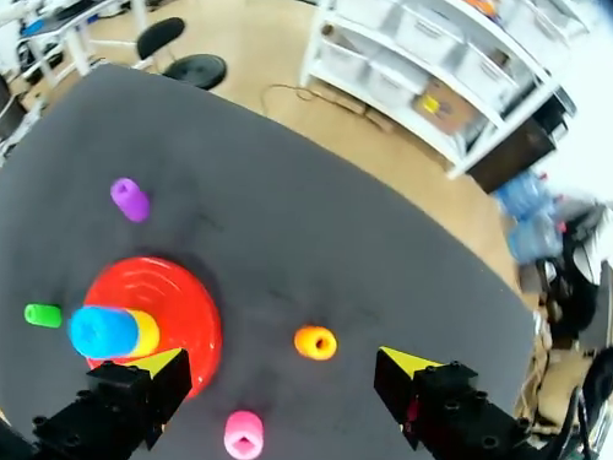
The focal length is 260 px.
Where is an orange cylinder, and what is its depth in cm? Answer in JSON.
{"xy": [315, 342], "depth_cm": 22.9}
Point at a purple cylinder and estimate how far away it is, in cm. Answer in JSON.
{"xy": [130, 199], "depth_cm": 24.5}
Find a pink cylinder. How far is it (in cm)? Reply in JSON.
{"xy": [245, 426], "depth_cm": 21.0}
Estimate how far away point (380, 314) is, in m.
0.298
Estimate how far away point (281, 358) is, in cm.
26.9
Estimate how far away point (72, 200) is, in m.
0.274
